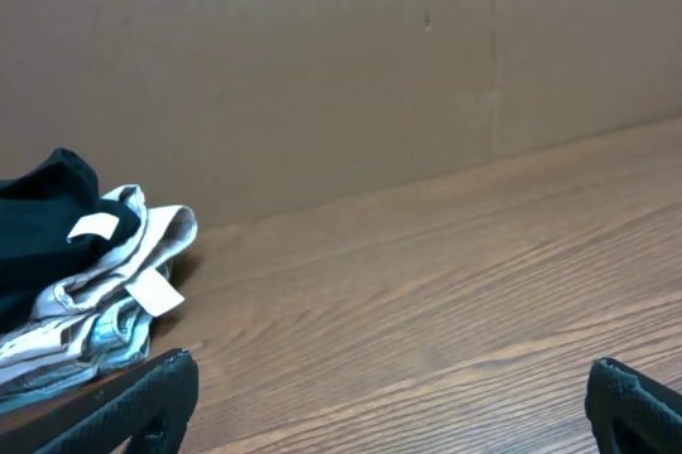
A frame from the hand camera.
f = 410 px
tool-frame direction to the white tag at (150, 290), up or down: Down.
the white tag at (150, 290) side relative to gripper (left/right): Left.
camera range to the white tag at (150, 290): 0.395 meters.
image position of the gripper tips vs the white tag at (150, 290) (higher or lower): Lower.
